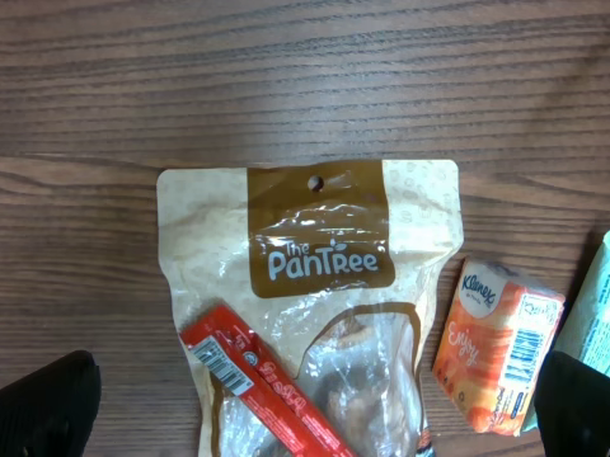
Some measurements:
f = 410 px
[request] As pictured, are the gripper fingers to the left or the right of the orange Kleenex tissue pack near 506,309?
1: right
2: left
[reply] 2
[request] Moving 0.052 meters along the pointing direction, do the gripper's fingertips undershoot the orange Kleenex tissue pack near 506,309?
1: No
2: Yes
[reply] 2
